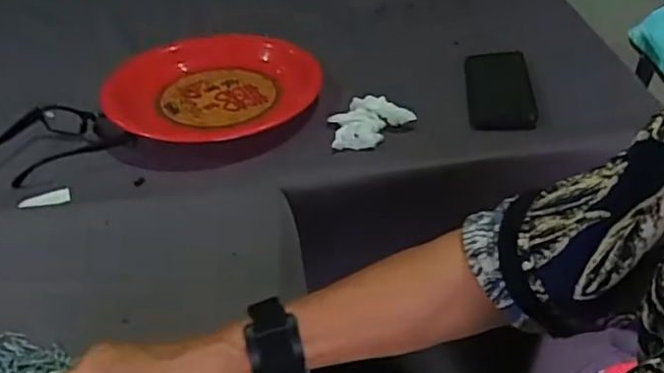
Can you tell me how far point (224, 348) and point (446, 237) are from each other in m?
0.165

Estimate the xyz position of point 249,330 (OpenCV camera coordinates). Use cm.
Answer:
(-5.4, 9.4, 40.1)

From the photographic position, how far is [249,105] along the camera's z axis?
0.780 meters

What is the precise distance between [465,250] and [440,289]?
0.031 meters

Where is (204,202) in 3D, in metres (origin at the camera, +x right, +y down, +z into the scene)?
(-0.128, 0.016, 0.627)

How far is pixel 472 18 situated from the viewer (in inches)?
36.35

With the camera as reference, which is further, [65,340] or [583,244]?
[65,340]

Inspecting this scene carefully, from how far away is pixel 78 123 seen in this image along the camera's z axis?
2.452 feet

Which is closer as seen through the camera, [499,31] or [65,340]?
[65,340]

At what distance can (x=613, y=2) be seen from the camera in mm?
1675

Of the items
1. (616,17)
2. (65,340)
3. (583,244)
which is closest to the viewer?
(583,244)

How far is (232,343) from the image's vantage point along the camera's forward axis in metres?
0.395

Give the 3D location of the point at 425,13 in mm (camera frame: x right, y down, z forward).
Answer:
(140, -258, 907)

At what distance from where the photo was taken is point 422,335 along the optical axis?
41.2 centimetres

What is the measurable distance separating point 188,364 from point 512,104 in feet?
1.522

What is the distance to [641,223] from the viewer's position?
0.263 metres

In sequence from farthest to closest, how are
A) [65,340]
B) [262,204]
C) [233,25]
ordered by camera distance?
[233,25] > [262,204] > [65,340]

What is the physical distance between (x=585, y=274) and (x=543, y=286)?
0.045 metres

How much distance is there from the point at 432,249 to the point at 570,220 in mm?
114

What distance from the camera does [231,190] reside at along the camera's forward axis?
2.089 feet

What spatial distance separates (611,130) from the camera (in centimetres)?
66.0

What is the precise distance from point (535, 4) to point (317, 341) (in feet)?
2.423
